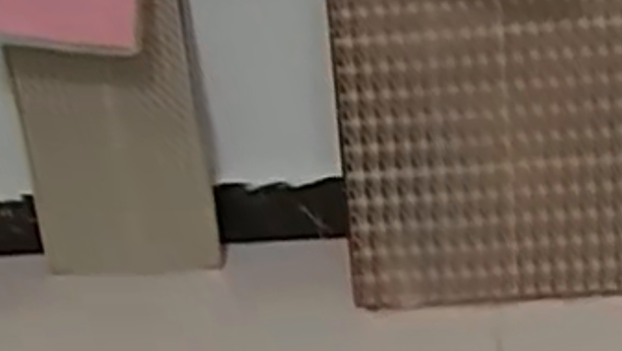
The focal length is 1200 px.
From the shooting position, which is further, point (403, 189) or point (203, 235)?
point (203, 235)

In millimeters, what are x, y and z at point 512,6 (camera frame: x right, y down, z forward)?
(226, -190, 1343)

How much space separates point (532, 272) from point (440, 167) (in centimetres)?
16.9

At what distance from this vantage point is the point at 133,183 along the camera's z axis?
5.158 feet

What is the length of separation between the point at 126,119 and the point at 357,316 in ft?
1.289

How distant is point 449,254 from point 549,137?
182mm

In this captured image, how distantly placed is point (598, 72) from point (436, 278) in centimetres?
30.9

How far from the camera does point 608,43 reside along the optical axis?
1.368m

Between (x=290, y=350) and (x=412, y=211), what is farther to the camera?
(x=290, y=350)

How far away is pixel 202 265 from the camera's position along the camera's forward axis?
1.606m

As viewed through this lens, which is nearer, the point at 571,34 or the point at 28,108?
the point at 571,34

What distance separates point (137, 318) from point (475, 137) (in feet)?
1.821

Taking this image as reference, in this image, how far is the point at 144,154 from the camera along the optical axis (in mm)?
1551

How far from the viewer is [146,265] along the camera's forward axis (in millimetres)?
1625

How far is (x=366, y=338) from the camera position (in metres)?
1.592

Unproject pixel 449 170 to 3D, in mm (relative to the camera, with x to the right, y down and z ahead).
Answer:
(165, -6, 1421)

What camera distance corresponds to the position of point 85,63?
1460mm

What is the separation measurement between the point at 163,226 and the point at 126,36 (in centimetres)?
28.6

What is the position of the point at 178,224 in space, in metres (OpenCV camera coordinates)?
(-0.176, 0.065, 1.603)

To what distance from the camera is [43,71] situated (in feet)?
4.822

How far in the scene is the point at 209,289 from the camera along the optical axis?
5.318 feet
